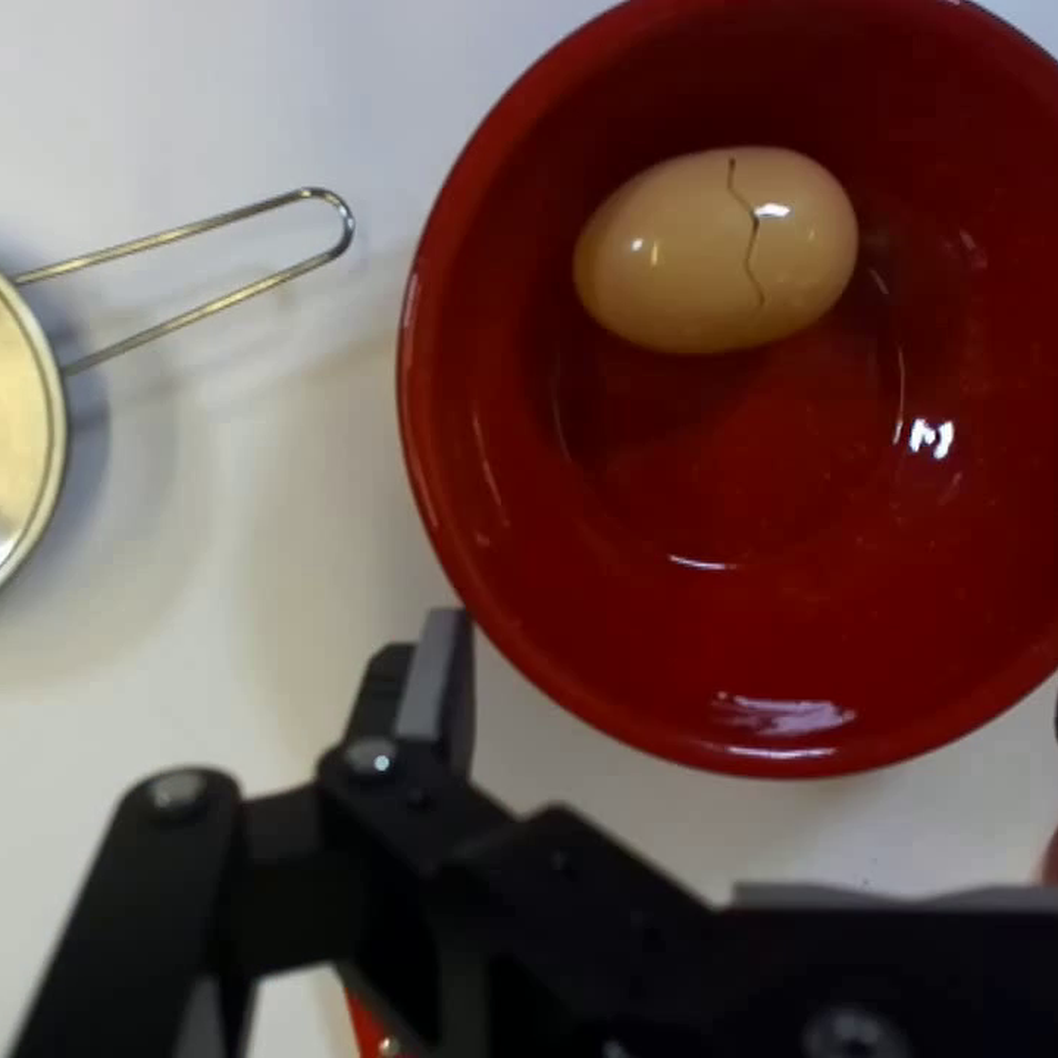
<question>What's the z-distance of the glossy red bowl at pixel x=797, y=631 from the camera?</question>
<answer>About 24.6 cm.</answer>
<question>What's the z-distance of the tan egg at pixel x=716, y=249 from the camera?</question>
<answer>About 20.8 cm.</answer>
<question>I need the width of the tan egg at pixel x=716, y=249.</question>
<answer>About 4.0 cm.</answer>
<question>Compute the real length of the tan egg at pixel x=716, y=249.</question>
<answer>About 5.8 cm.</answer>
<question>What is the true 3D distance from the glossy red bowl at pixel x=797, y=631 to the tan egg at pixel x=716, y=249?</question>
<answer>About 8.9 cm.</answer>
